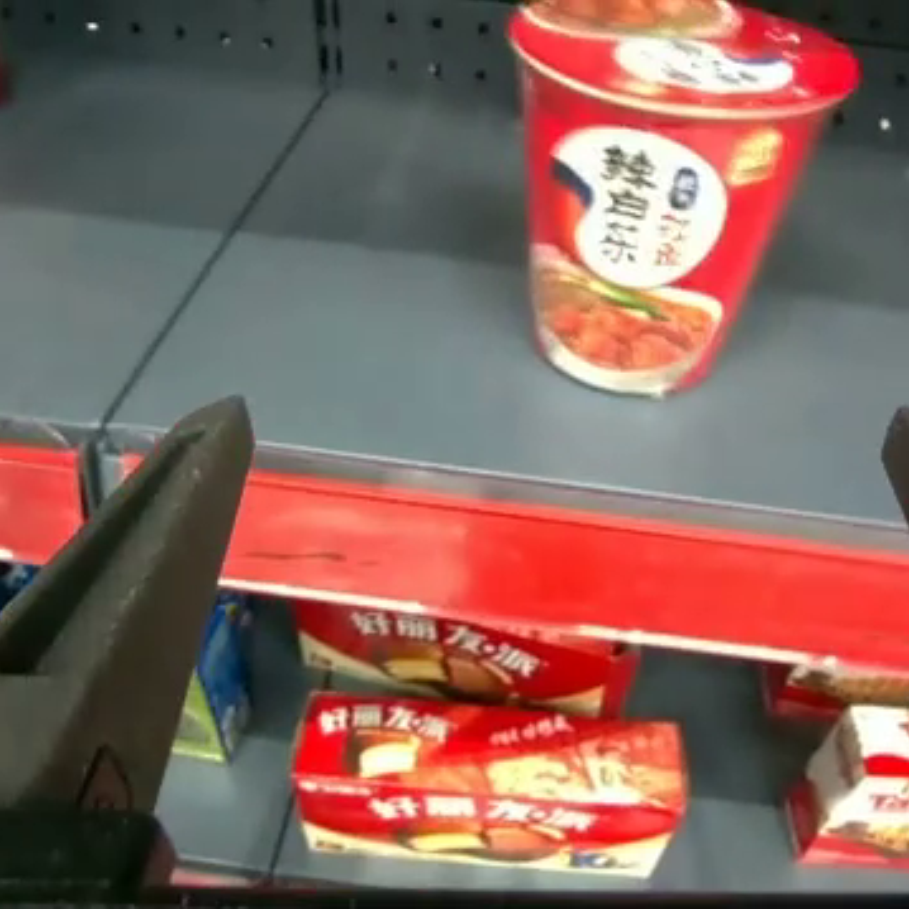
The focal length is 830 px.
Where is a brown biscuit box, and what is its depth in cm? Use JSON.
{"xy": [436, 657], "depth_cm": 60.8}
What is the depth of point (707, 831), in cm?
60.0
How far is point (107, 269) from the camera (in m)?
0.326
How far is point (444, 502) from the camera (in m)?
0.259
